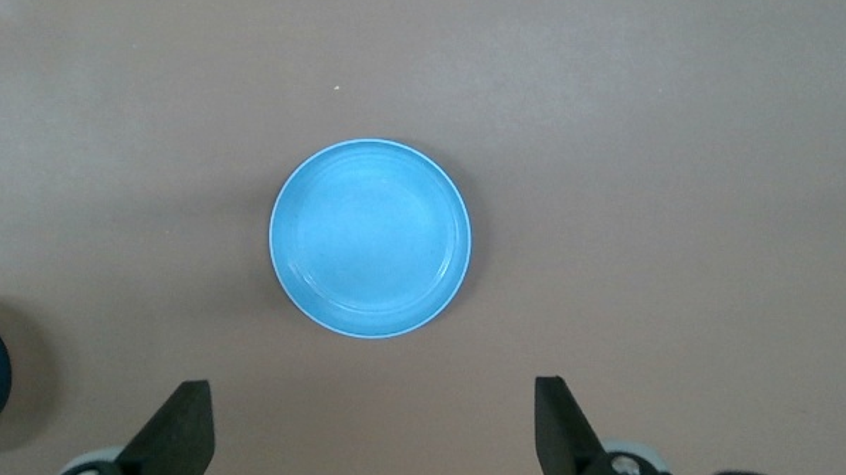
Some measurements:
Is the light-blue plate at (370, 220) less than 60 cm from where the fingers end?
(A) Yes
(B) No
A
